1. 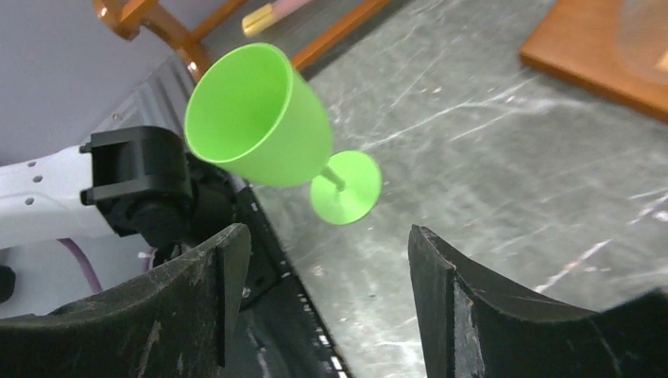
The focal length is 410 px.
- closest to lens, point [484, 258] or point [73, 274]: point [484, 258]
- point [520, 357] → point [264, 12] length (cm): 50.4
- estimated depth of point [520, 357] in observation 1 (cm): 5.6
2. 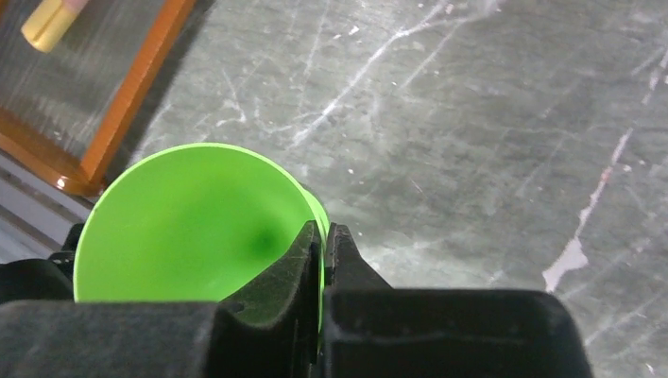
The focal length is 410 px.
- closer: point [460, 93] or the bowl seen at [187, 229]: bowl seen at [187, 229]
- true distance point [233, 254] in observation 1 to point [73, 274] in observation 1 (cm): 50.4
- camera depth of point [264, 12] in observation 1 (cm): 48.9
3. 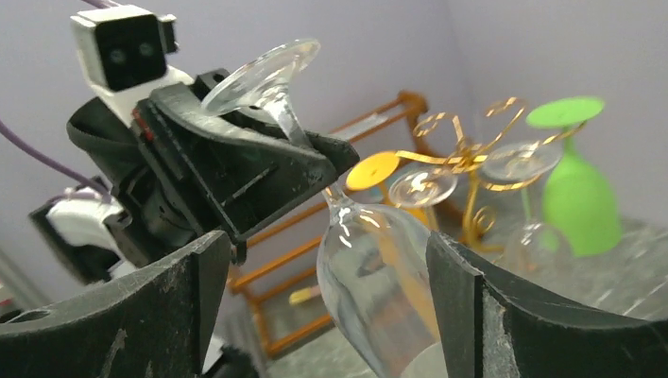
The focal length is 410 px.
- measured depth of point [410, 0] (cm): 88.2
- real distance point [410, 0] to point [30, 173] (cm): 81.3
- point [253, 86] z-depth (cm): 20.7
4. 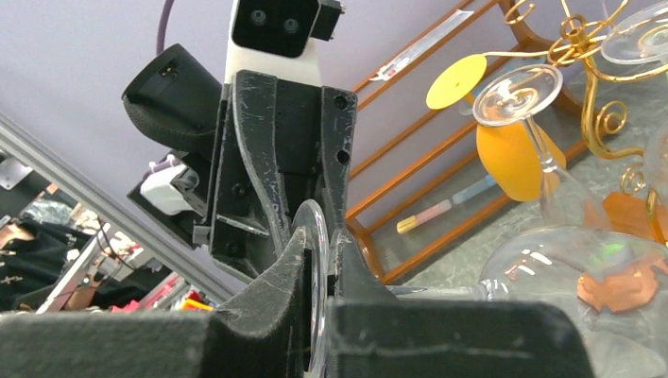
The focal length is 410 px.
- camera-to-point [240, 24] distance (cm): 22.0
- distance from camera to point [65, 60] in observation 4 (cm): 70.3
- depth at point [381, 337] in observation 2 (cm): 3.2
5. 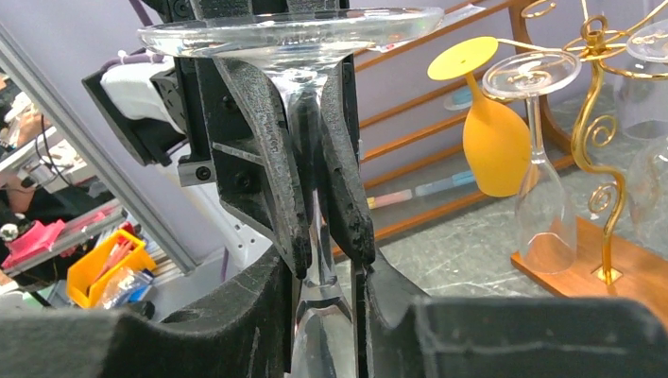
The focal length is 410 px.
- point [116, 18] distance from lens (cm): 69.2
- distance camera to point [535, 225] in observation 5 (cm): 38.8
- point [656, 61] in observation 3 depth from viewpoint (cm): 56.5
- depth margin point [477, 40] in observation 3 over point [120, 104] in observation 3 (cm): 63.0
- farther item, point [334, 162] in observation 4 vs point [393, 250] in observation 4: point [393, 250] in observation 4
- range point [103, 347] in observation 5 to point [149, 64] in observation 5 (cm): 41.4
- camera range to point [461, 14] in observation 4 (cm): 66.3
